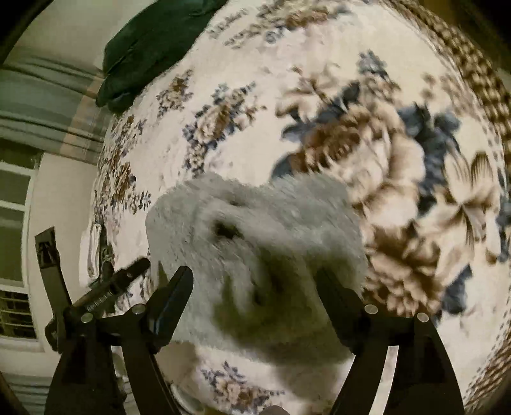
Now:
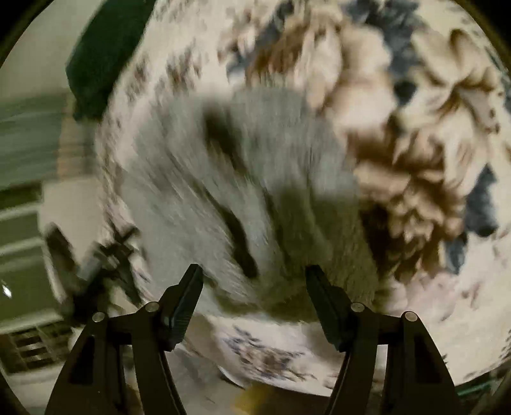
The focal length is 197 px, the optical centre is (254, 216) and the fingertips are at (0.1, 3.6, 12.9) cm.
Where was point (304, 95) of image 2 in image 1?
[349, 189]
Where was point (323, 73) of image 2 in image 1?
[371, 174]
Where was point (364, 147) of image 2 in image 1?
[385, 243]
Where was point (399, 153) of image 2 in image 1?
[408, 251]
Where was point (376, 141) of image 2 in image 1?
[394, 240]
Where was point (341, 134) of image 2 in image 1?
[370, 229]
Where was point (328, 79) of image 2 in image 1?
[373, 181]
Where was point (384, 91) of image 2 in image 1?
[411, 202]
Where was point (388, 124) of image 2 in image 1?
[407, 229]
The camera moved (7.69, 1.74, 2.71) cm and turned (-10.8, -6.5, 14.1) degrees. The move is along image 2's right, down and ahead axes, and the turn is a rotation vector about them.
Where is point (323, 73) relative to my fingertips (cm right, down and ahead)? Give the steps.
Same point in image 1: (371, 174)
Lens distortion: too large to triangulate
Estimated depth ≈ 15.1 cm
Right of the camera ≈ 7.0 cm
Down from the camera ≈ -14.5 cm
From the fingertips = (right, down, depth) - fingertips = (7.0, -14.5, 15.1) - (0.1, 3.6, 12.9) = (6.9, -18.1, 2.2) cm
Between the fingers? no
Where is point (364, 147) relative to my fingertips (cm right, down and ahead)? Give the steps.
Same point in image 1: (385, 243)
Lens distortion: too large to triangulate
Estimated depth ≈ 14.8 cm
Right of the camera ≈ 9.9 cm
Down from the camera ≈ -6.2 cm
From the fingertips = (right, down, depth) - fingertips = (9.9, -6.2, 14.8) - (0.1, 3.6, 12.9) = (9.8, -9.8, 1.9) cm
Between the fingers? no
